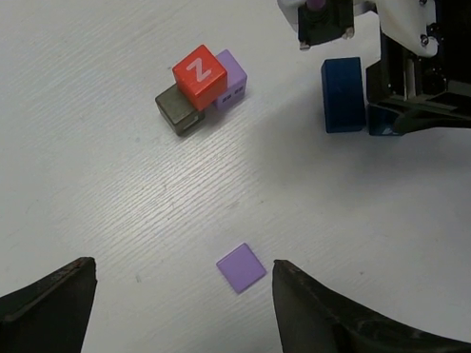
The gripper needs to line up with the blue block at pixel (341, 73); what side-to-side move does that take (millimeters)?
124 mm right
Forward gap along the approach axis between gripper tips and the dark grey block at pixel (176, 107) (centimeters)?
18.0 cm
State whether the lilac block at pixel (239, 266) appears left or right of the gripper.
Right
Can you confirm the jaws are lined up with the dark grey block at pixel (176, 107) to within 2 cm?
No
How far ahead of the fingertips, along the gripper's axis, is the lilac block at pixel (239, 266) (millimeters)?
90 mm
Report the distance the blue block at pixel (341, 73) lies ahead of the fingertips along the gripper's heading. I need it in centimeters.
21.1 cm
